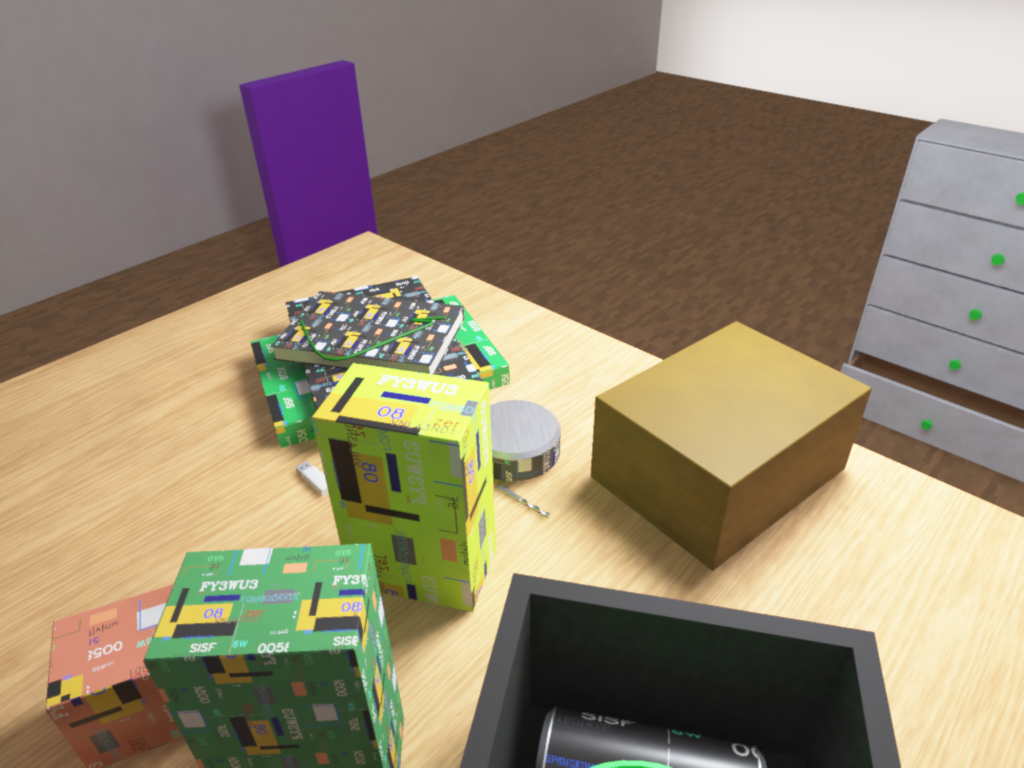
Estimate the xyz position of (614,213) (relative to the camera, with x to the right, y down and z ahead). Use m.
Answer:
(0.450, -0.748, 3.259)

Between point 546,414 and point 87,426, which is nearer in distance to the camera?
point 546,414

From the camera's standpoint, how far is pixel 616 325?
2.514 metres

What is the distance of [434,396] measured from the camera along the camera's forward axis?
0.496 m

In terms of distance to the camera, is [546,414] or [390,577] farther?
[546,414]

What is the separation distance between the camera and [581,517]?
0.635 meters

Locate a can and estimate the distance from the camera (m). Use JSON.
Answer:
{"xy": [523, 440], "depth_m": 0.664}

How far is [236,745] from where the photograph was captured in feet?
1.258

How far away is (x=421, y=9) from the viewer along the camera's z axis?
3.497 metres

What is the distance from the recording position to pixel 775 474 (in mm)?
574

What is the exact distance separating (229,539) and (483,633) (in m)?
0.235

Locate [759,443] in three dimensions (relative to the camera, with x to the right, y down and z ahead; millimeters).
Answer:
(189, 45, 568)

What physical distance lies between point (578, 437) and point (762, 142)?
12.268ft

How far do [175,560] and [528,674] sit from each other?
320 mm

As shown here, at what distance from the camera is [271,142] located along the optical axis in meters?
2.427

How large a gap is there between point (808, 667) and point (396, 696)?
0.244m

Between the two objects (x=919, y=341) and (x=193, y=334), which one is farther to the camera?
(x=919, y=341)

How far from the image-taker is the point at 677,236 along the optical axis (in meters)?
3.061
